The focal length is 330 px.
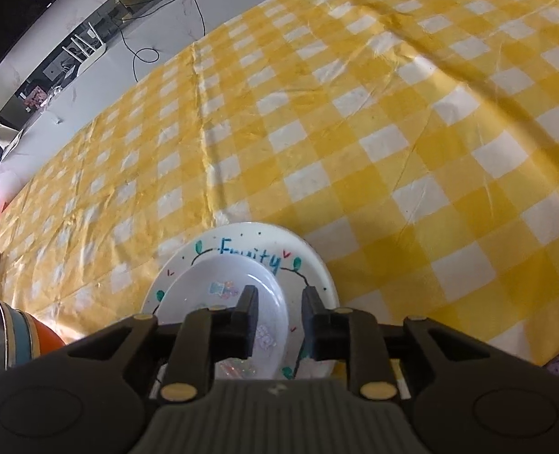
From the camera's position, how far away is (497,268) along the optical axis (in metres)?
0.156

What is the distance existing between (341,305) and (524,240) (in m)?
0.113

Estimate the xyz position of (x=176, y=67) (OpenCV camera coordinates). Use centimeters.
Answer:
(-15.9, -24.4, 46.7)

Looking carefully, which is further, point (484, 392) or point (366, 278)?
point (366, 278)

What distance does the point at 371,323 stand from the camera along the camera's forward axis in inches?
3.50

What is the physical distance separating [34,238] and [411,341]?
53.7cm

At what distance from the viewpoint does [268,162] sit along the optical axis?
271mm

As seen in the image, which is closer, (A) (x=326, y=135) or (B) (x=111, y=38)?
(A) (x=326, y=135)

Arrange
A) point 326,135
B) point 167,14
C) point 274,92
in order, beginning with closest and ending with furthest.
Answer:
point 326,135
point 274,92
point 167,14

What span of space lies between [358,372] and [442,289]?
4.90 inches

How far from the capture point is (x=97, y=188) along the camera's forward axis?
38.7cm

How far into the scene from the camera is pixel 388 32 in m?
0.284

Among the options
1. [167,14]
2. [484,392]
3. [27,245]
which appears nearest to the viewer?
[484,392]

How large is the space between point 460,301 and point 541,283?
0.048 metres

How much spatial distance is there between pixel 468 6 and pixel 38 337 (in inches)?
19.76

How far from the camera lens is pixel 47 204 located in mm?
460

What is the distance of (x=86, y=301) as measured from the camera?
293mm

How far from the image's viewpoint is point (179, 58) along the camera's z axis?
480 millimetres

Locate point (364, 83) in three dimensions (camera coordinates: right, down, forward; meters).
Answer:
(0.073, -0.123, 0.268)

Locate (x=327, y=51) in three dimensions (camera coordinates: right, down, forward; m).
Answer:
(0.049, -0.178, 0.314)

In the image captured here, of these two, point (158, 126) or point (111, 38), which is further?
point (111, 38)

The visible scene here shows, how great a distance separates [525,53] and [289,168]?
23.2cm

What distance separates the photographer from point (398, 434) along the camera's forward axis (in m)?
0.045
